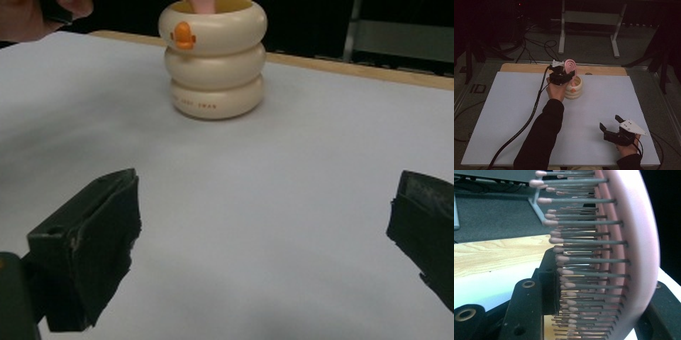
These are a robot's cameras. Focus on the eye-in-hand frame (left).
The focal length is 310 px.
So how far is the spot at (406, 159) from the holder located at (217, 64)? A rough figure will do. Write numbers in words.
One hundred eighty-one millimetres.
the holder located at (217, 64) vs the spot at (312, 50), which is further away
The spot at (312, 50).
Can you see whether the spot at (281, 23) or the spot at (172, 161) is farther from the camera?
The spot at (281, 23).
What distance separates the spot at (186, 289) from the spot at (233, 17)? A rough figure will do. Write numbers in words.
Two hundred seventeen millimetres.
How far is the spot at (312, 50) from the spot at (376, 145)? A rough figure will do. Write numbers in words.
One thousand six hundred eight millimetres.
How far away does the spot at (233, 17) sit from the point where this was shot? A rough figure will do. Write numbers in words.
Two hundred sixty-one millimetres.
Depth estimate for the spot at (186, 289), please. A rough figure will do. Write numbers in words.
One hundred seventy-two millimetres.
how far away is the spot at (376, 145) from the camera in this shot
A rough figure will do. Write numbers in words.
Two hundred seventy millimetres.
